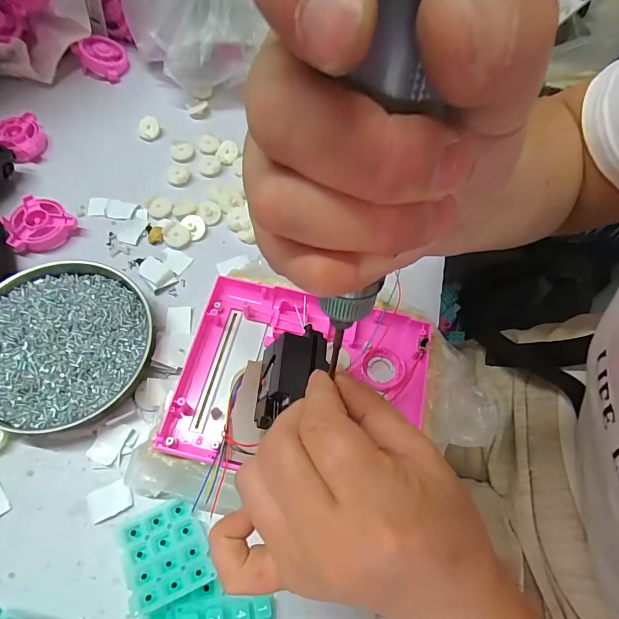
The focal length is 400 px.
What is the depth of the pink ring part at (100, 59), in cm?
44.8
